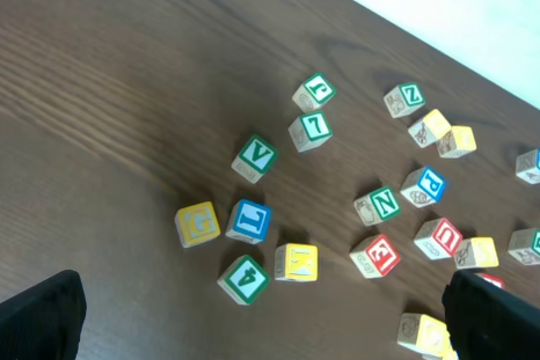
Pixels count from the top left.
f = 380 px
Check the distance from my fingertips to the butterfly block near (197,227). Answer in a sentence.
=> The distance separating the butterfly block near (197,227) from the fingertips is 228 mm.
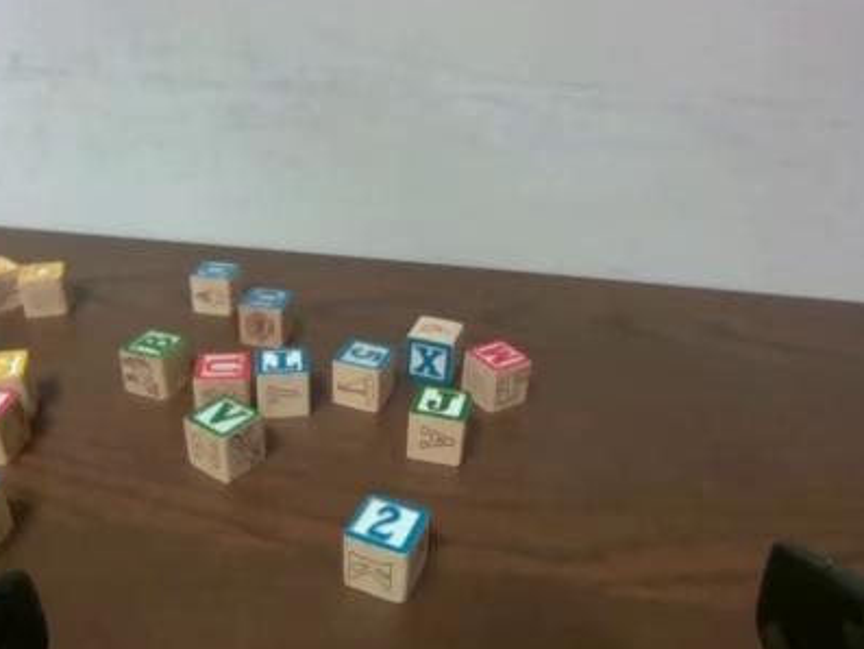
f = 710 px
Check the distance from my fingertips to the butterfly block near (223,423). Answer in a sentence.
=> The distance separating the butterfly block near (223,423) from the fingertips is 279 mm.
